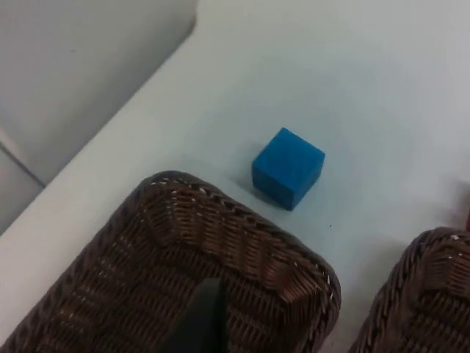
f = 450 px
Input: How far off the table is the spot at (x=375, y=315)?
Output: about 6.4 cm
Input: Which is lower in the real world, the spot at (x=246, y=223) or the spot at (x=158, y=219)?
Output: the spot at (x=158, y=219)
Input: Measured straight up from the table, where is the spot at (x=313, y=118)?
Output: about 0.0 cm
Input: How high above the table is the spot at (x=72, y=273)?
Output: about 7.1 cm
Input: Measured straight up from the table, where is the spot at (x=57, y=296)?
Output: about 6.9 cm
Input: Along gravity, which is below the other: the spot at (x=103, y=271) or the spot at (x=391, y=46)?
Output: the spot at (x=391, y=46)
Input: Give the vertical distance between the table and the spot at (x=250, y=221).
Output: about 6.6 cm
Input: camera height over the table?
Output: about 41.1 cm
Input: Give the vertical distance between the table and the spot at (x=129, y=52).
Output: about 1.5 cm
